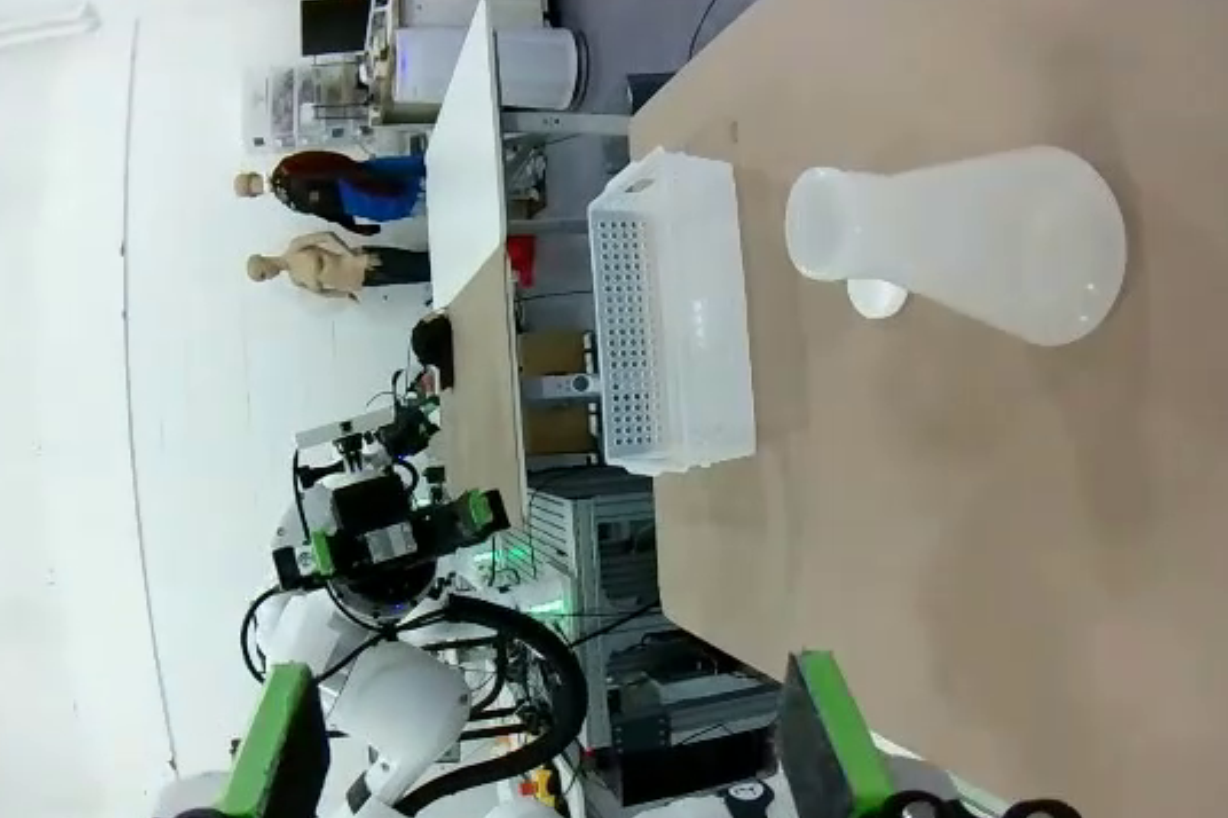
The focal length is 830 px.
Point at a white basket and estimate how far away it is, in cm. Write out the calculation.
Position in the image: (693, 223)
Edge pixels: (657, 149), (682, 469)
Size in the image = sqrt((682 - 657)**2 + (469 - 149)**2) = 321 px
True size ~ 28.0 cm
Distance = focal length * true size / size in the image = 830 * 28.0 / 321 = 72.4 cm
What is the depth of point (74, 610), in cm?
402.0
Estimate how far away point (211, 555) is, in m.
4.338
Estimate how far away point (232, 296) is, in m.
4.365
